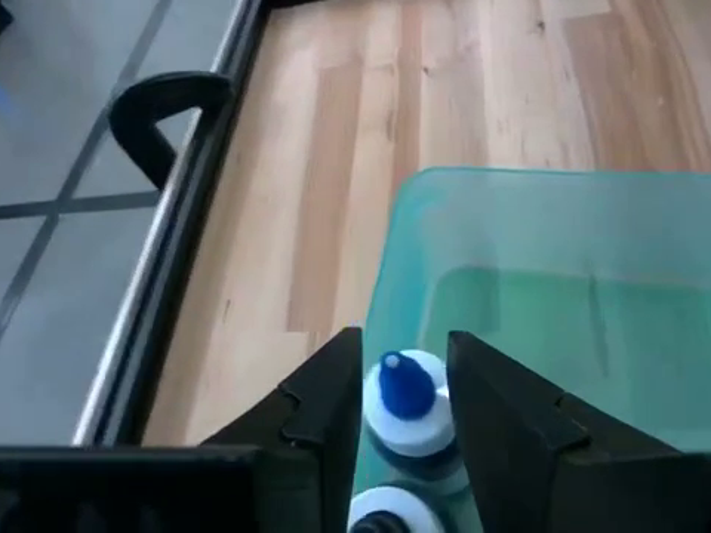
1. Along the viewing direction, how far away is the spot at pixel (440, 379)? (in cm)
Approx. 13.4 centimeters.
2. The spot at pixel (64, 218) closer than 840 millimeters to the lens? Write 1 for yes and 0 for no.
0
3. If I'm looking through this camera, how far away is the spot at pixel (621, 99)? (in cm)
Approx. 29.1 centimeters.
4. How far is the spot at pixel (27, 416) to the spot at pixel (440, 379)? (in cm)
Approx. 158.2 centimeters.
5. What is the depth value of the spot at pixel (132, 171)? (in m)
Approx. 1.825 meters.
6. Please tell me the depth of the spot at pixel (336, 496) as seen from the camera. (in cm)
Approx. 6.6 centimeters.
